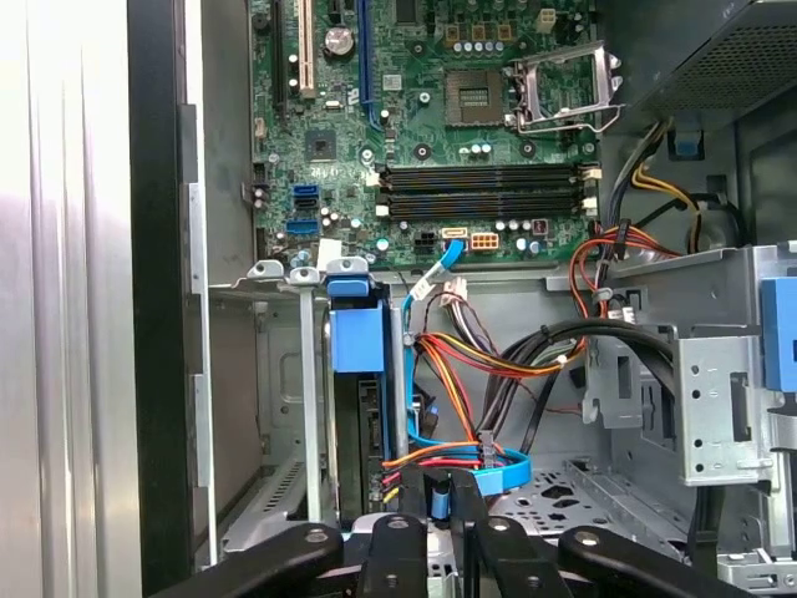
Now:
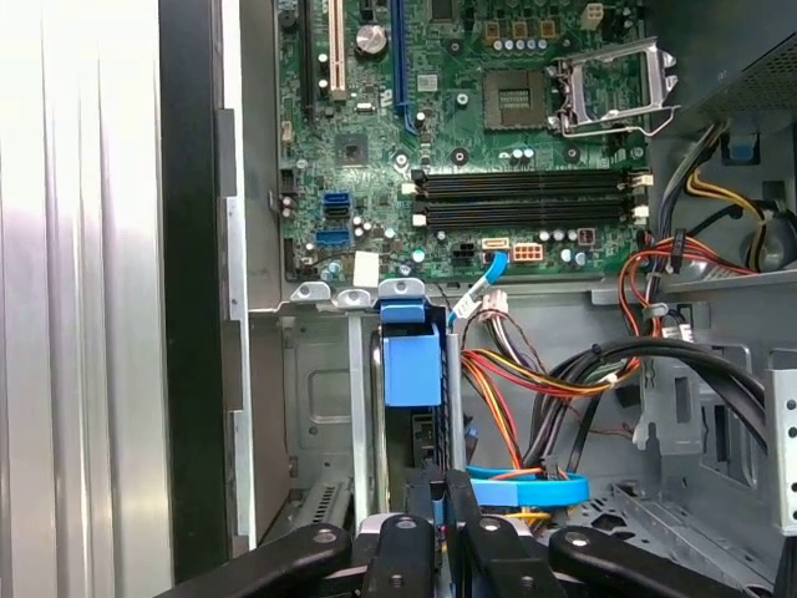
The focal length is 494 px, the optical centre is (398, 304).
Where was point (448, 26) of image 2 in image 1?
[412, 29]
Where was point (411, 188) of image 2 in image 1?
[375, 181]
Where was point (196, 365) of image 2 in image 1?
[160, 333]
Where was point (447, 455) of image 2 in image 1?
[392, 420]
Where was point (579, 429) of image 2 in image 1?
[535, 408]
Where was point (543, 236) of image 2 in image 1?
[499, 226]
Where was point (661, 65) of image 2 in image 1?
[608, 66]
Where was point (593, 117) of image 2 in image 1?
[547, 115]
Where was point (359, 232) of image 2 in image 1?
[326, 222]
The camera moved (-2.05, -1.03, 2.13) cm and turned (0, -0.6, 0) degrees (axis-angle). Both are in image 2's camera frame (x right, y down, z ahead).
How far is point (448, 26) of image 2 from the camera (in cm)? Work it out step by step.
Match in image 1: (412, 29)
Lens distortion: small
With the camera's turn undone = (412, 29) rotated by (0, 0.6, 0) degrees = (417, 29)
Disparity in x = 417 - 448 = -31 px
Pixels from centre = 417 - 398 = 19 px
Depth = (focal length · move right - pixels from centre · move ahead) / disparity = (494 · (-2.05) - 19 · 2.13) / (-31) = (-1012.7 - 40.47) / (-31) = -1053.17 / (-31) = 34.0 cm
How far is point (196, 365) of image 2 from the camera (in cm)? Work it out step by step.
Match in image 1: (160, 333)
Lens distortion: small
With the camera's turn undone = (160, 333) rotated by (0, 0.6, 0) degrees = (166, 333)
Disparity in y = 333 - 365 = -32 px
Pixels from centre = 333 - 304 = 29 px
Depth = (focal length · move down - pixels from centre · move ahead) / disparity = (494 · (-1.03) - 29 · 2.13) / (-32) = (-508.82 - 61.77) / (-32) = -570.59 / (-32) = 17.8 cm
